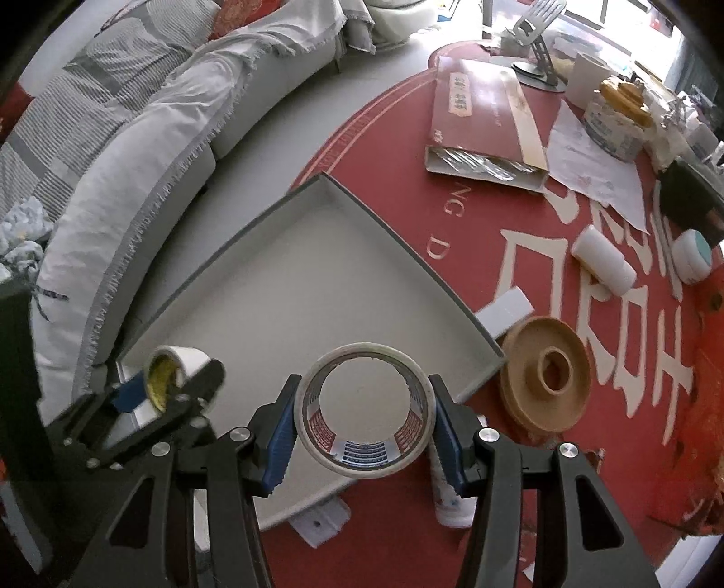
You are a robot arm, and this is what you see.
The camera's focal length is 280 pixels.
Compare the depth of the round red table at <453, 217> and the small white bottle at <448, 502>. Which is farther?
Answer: I'd go with the round red table.
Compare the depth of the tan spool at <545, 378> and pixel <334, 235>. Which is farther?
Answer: I'd go with pixel <334, 235>.
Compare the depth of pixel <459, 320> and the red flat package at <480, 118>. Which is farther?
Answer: I'd go with the red flat package at <480, 118>.
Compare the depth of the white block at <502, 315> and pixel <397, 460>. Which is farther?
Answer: I'd go with the white block at <502, 315>.
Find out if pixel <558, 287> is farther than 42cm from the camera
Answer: Nope
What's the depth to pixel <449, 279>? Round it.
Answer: The camera is 21cm from pixel <449, 279>.
